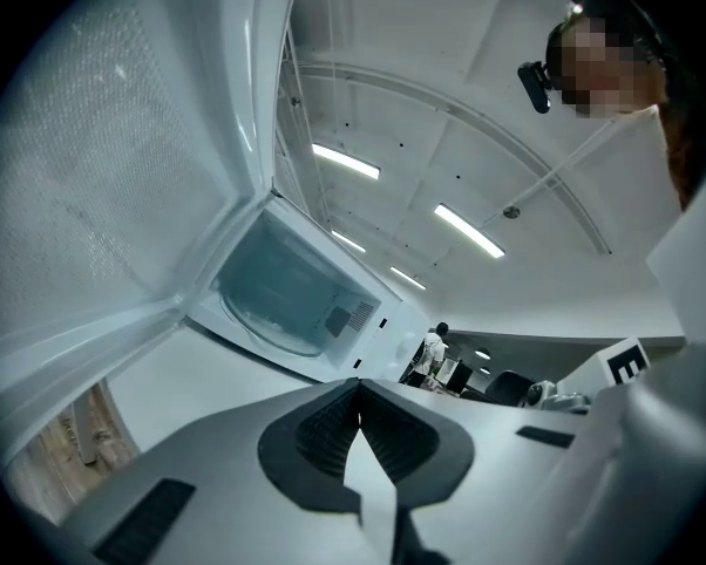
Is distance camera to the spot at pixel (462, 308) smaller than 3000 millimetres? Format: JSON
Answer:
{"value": false}
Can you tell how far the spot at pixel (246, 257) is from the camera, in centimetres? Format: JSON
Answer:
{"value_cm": 45.0}
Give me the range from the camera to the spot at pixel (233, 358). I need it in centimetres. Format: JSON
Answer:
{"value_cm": 23.9}
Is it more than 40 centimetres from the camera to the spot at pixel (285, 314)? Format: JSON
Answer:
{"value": true}
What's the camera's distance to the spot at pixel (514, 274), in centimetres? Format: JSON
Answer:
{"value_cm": 296.5}
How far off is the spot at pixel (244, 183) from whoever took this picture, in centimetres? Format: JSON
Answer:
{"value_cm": 15.9}
